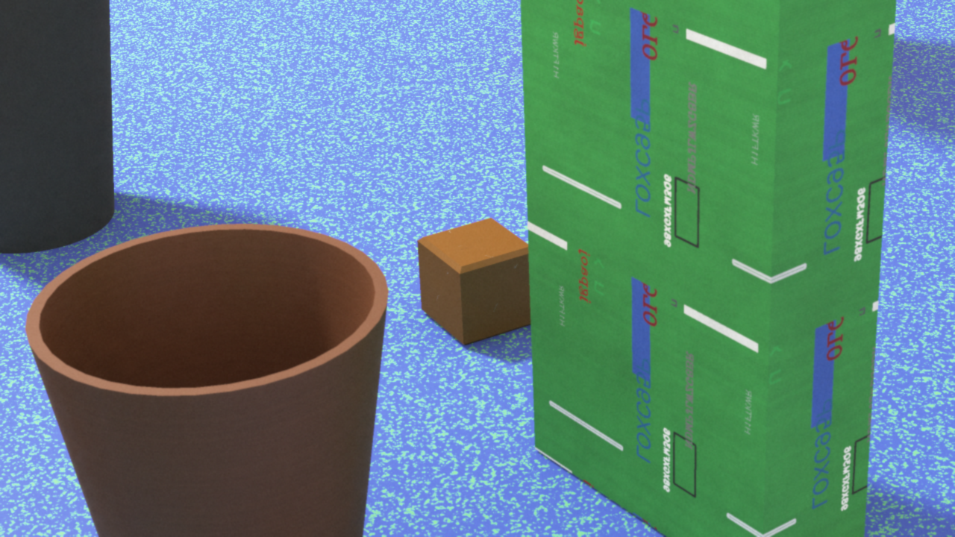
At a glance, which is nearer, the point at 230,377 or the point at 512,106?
the point at 230,377

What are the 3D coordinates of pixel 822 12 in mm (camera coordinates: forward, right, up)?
(396, 70, 52)

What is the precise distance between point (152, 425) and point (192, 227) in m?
0.077

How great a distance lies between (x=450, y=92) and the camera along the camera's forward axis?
29.27 inches

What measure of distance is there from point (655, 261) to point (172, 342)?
119 millimetres

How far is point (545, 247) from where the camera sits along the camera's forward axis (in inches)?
18.98

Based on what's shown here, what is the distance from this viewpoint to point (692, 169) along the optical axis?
1.396ft

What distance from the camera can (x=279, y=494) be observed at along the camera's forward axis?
0.419m

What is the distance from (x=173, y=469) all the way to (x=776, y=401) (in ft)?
0.435

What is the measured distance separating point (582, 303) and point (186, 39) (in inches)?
14.82

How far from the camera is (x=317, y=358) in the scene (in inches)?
16.09

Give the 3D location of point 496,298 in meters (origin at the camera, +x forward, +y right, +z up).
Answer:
(0.565, 0.006, -0.009)

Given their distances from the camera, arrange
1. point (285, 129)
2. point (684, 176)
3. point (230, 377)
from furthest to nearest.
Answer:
point (285, 129), point (230, 377), point (684, 176)

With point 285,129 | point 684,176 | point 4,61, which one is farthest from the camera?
point 285,129

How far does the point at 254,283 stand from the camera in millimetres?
470

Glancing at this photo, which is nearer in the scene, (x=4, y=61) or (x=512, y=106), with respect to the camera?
(x=4, y=61)

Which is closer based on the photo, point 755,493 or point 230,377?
point 755,493

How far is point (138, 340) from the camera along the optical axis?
0.466 meters

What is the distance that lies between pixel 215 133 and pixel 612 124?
0.301 meters

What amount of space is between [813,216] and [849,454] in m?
0.068

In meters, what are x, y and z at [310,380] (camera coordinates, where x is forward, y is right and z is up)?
(0.407, -0.035, -0.023)

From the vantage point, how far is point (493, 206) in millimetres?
651

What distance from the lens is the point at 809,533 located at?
45.6 centimetres
